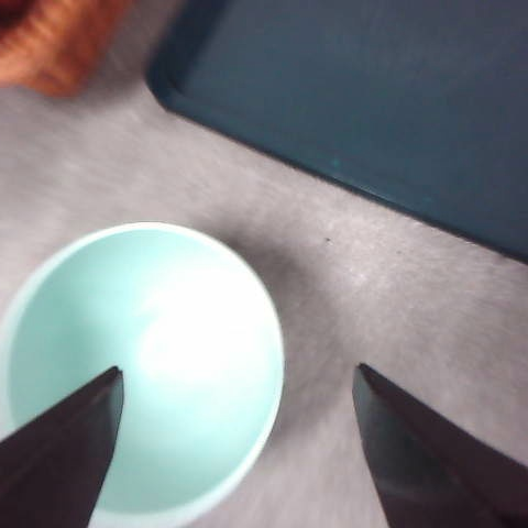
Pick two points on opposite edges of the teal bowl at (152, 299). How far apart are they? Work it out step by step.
True span ≈ 11.8 cm
Edge pixels: (35, 273), (249, 466)
Span in the image = √((249 - 35)² + (466 - 273)²) = 288 px
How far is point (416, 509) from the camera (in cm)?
9.0
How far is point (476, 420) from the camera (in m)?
0.214
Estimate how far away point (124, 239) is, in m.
0.217
